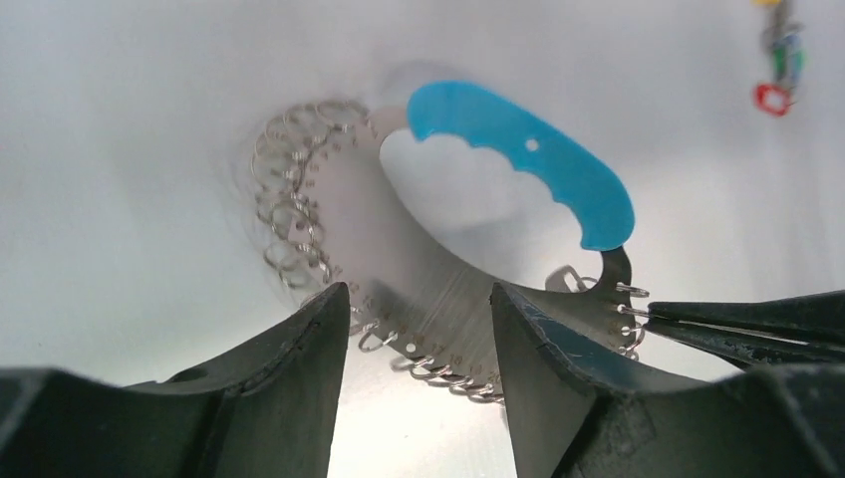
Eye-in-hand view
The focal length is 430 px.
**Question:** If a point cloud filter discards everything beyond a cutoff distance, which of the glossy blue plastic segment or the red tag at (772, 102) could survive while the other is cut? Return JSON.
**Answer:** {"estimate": "the glossy blue plastic segment"}

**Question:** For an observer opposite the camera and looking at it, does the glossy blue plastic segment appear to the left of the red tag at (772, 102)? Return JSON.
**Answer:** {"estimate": "no"}

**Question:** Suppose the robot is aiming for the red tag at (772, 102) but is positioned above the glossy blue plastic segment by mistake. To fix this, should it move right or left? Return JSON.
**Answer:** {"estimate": "right"}

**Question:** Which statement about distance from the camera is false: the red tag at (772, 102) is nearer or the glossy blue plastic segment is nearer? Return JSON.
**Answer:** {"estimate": "the red tag is nearer"}

